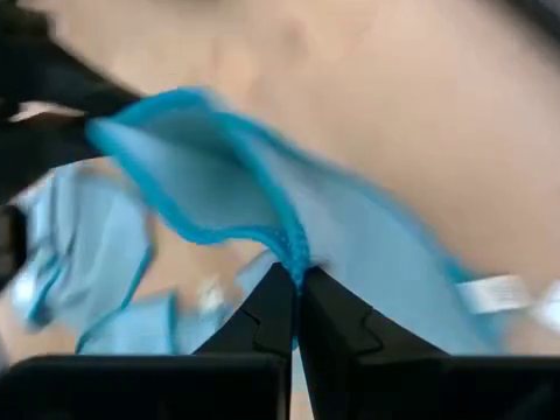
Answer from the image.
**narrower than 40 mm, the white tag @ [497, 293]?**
yes

